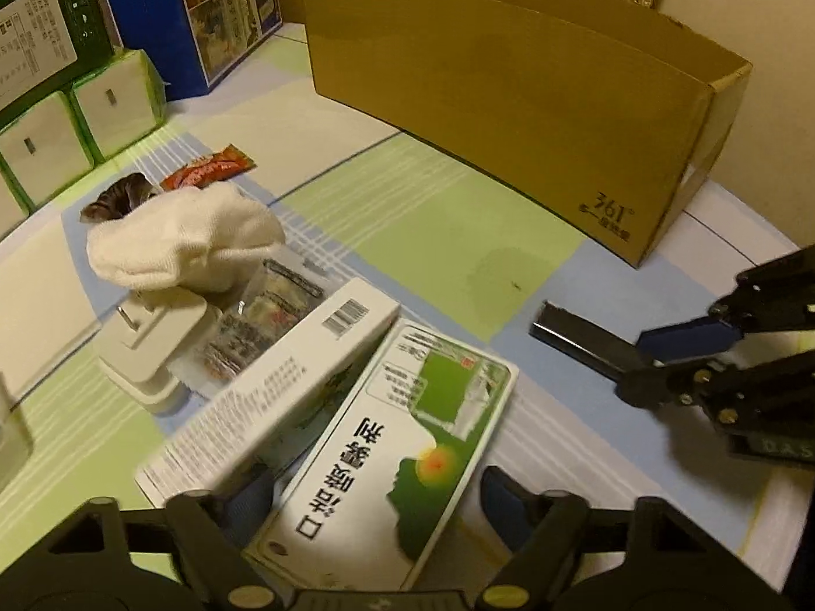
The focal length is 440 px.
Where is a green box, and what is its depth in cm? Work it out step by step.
Position in the image: (397, 458)
Edge pixels: (325, 428), (456, 506)
Size in pixels = √((456 - 325)² + (506 - 428)²) = 152 px
True size ≈ 5.4 cm
Depth = focal length × true size / size in pixels = 440 × 5.4 / 152 = 15.6 cm
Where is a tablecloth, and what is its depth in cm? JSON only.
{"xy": [438, 213], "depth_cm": 26.7}
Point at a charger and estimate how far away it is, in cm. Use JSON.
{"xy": [152, 347], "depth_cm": 19.0}
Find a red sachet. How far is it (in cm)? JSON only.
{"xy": [210, 166], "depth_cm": 28.6}
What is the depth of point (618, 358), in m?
0.190
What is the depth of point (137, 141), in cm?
35.0
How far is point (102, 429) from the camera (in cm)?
19.7
